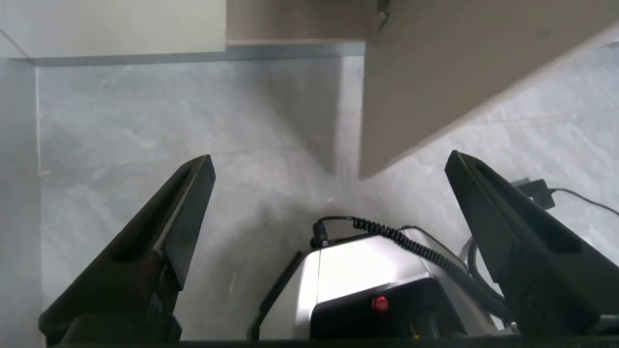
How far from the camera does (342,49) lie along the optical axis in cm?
85.9

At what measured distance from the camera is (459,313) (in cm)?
55.8

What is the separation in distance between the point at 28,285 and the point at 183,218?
0.692 metres

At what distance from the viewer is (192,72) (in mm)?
811

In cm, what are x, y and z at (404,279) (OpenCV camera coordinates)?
(18.2, 19.0, 57.7)

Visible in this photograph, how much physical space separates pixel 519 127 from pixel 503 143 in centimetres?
10.6

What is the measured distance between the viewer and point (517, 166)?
1015 millimetres

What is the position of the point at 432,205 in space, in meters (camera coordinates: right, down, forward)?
(0.367, 0.082, 0.907)

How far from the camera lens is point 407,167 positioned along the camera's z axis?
913 mm

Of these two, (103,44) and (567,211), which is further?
(567,211)

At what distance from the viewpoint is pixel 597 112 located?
1173 mm

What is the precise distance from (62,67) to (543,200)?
134.2cm

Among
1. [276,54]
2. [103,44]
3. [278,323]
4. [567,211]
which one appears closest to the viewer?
[278,323]

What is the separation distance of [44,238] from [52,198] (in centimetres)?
8.3

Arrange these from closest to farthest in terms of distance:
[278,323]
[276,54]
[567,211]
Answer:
[278,323], [276,54], [567,211]

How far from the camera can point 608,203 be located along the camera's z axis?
1.083 m

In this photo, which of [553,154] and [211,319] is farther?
[553,154]

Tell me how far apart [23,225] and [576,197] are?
1517mm

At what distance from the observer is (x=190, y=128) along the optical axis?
78.0 cm

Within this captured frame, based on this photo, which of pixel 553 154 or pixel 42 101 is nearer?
pixel 42 101

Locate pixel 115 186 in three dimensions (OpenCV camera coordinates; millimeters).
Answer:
(-429, 21, 706)

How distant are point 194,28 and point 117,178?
37.3 centimetres

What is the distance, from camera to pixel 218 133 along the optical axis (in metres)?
0.795
